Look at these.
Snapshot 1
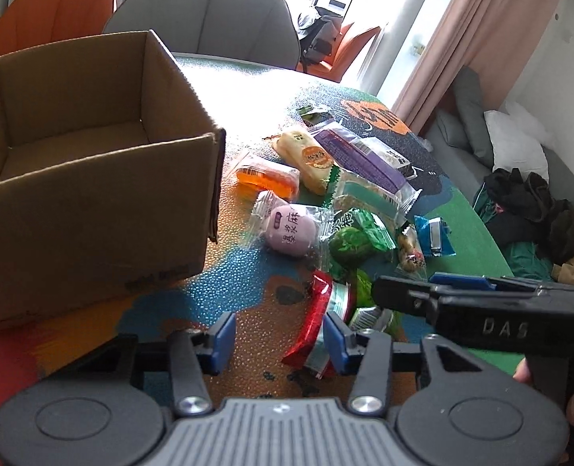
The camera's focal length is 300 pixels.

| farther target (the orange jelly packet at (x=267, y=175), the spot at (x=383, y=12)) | The spot at (x=383, y=12). |
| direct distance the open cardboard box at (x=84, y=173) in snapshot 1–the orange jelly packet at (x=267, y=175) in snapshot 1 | 6.6 inches. |
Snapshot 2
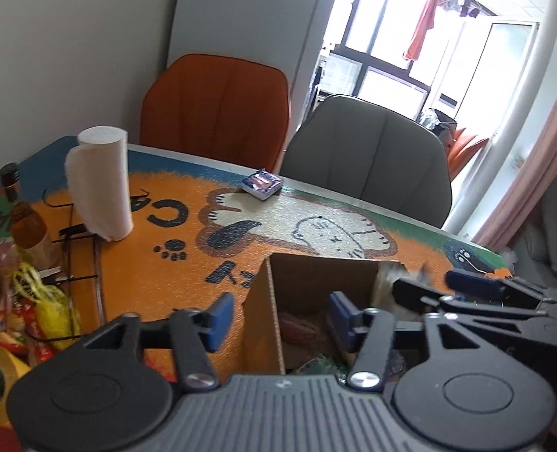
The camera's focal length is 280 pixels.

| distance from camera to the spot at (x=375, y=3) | 84.5 inches. |
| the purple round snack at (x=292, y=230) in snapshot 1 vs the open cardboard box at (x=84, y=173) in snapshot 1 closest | The open cardboard box. |
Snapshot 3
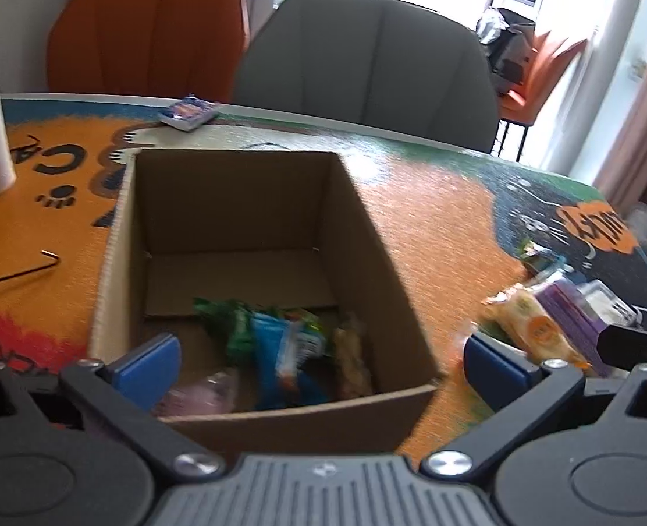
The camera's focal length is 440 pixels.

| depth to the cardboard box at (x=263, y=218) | 13.2 inches. |
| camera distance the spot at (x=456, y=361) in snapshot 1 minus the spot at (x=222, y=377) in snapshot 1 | -2.6 inches. |
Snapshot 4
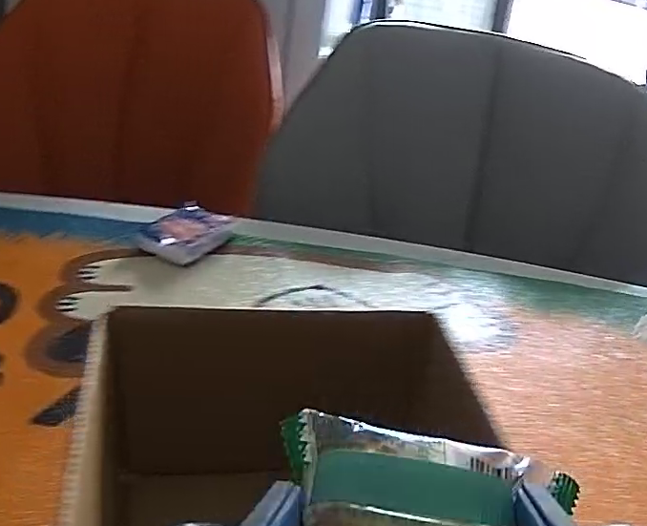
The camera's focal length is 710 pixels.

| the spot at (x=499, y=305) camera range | 21.3 inches. |
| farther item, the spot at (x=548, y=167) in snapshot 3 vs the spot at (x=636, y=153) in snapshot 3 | The spot at (x=548, y=167) in snapshot 3. |
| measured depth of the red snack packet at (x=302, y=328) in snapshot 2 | 11.0 inches. |
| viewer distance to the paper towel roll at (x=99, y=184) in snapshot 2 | 10.6 inches. |
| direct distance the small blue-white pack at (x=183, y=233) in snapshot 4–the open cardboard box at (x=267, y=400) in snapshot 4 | 10.2 inches. |
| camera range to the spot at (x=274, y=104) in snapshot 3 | 27.2 inches. |
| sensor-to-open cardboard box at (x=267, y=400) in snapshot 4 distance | 12.8 inches. |
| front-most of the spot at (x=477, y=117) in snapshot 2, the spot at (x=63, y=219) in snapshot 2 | The spot at (x=63, y=219) in snapshot 2. |
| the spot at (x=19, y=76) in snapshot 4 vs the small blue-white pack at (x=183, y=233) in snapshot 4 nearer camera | The small blue-white pack at (x=183, y=233) in snapshot 4. |
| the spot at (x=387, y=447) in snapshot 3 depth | 8.2 inches. |
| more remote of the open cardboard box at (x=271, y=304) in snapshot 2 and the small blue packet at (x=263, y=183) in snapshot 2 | The small blue packet. |
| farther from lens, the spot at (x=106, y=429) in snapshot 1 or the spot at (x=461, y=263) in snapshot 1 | The spot at (x=461, y=263) in snapshot 1. |
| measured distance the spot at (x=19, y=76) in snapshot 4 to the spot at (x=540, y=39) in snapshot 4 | 107.2 inches. |
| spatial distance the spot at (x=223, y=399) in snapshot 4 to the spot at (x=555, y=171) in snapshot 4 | 21.7 inches. |
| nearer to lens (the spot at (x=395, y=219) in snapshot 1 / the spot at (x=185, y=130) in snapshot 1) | The spot at (x=185, y=130) in snapshot 1. |
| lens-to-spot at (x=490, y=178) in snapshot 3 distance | 21.7 inches. |
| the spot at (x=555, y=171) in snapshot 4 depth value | 29.7 inches. |
